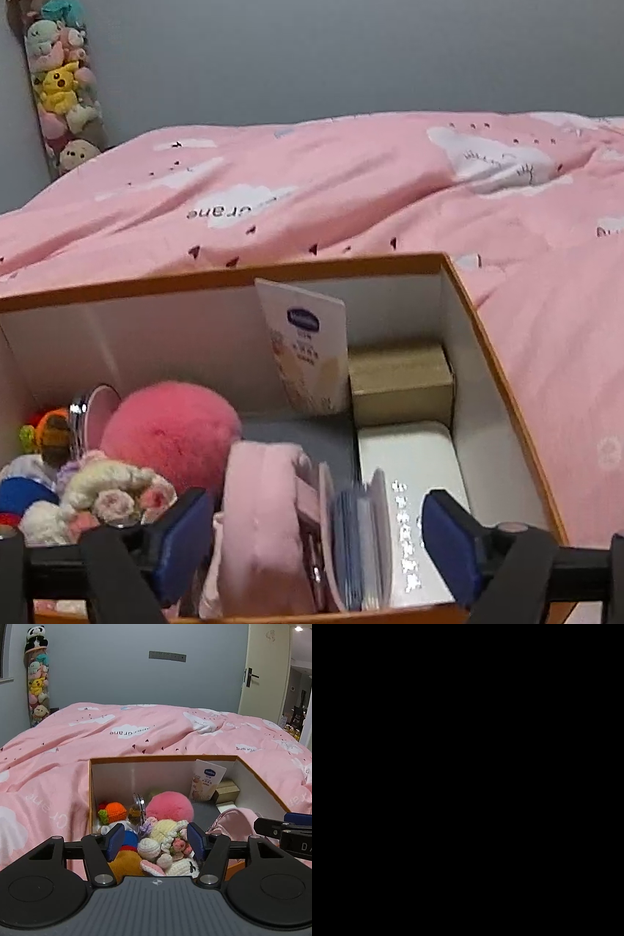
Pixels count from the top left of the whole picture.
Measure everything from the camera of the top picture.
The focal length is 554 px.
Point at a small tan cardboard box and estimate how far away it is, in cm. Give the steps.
Location: (400, 373)
Endpoints: (401, 346), (401, 425)
Size in the image = 425 - 346 = 79 px
Real size: about 4.8 cm
Distance from the camera = focal length * real size / size in the image = 554 * 4.8 / 79 = 33.7 cm
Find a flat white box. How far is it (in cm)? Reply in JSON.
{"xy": [409, 462], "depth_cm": 30.6}
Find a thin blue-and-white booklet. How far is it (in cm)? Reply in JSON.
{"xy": [362, 551], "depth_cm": 18.9}
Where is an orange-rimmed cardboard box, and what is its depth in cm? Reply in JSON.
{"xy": [506, 390], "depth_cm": 22.0}
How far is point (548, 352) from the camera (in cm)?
30.7
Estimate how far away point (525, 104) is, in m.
1.78
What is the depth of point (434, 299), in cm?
32.8
